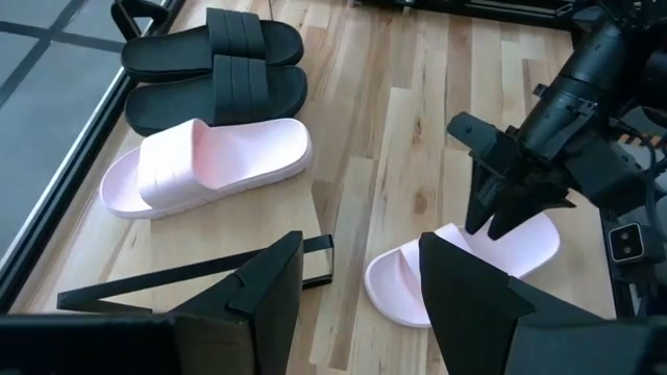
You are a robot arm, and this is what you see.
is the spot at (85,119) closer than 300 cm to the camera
yep

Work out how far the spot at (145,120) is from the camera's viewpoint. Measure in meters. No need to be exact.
around 0.43 m

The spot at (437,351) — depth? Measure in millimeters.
around 396 mm

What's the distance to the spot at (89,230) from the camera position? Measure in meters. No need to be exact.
around 0.44 m

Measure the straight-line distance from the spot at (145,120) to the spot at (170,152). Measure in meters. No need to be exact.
around 0.09 m

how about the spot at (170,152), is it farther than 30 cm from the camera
yep

